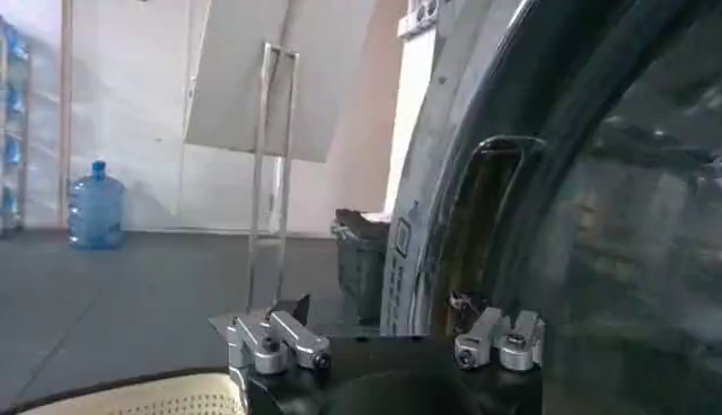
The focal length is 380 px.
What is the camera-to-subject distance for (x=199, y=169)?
2.71 meters

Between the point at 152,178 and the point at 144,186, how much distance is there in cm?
7.6

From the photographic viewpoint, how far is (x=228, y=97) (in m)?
1.21

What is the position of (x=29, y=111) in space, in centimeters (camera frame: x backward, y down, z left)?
(-233.7, -65.5, 212.0)

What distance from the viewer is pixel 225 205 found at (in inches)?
109.79

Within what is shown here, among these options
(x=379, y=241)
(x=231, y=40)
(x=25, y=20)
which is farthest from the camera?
(x=25, y=20)

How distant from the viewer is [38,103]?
234.9cm

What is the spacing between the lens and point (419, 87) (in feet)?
6.00

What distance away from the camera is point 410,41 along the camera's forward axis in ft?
6.19

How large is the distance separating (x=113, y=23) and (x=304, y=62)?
1977 millimetres

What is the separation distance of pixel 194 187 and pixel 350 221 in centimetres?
162.8

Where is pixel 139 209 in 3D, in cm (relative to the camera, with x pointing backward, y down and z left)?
(-260.1, -4.0, 158.6)

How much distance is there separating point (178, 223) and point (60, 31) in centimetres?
140.2

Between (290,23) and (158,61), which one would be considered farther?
(158,61)

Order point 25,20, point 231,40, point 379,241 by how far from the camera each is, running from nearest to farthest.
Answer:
point 231,40
point 379,241
point 25,20

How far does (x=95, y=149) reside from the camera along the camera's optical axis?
2473 mm

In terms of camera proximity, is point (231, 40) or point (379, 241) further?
point (379, 241)

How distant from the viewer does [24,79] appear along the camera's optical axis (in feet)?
7.58

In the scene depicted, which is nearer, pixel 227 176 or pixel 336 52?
pixel 336 52

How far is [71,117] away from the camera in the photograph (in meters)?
2.41

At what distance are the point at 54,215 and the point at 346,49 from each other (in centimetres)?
233.3

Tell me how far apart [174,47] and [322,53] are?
180.6 cm

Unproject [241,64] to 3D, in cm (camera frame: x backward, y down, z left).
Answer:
(-119.4, -48.1, 39.7)
